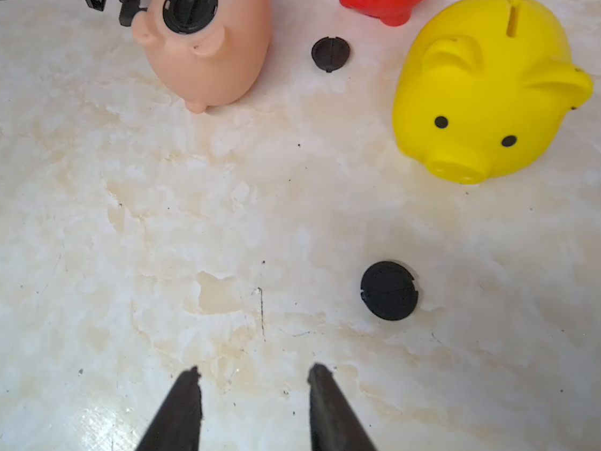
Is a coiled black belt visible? No
